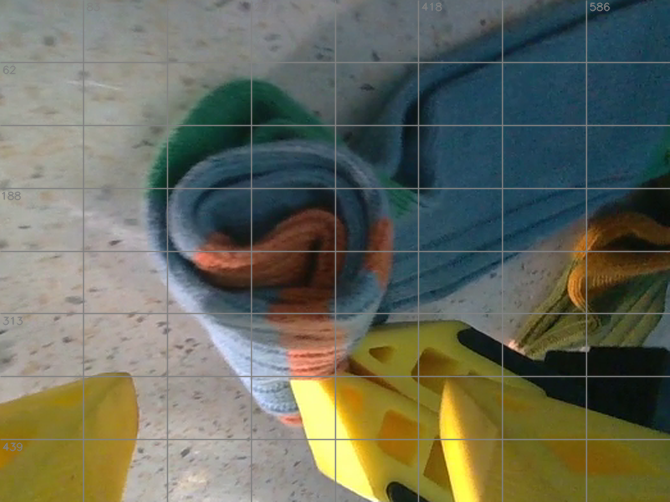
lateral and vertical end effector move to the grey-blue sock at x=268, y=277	0.4 centimetres left and 1.6 centimetres up
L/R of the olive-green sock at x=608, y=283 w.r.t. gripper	right
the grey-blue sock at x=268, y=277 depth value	10.2 centimetres
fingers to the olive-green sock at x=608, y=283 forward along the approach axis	11.0 centimetres
